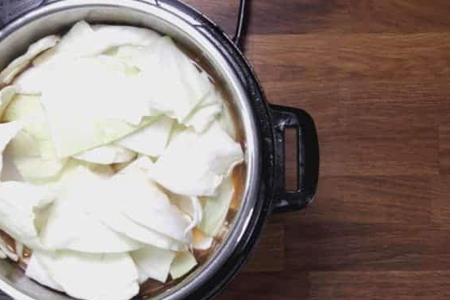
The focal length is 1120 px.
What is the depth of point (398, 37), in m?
0.99
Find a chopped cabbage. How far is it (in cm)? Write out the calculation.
Location: (92, 275)
Edges: (40, 263), (137, 285)
Apparent size = √((137 - 40)² + (285 - 263)²) = 99 px
Actual size ≈ 7.4 cm
Distance = focal length × actual size / apparent size = 1120 × 7.4 / 99 = 83.7 cm
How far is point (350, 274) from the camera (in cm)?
98.3
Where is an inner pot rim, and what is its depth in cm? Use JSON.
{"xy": [203, 269], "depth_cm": 81.0}
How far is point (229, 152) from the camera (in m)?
0.82
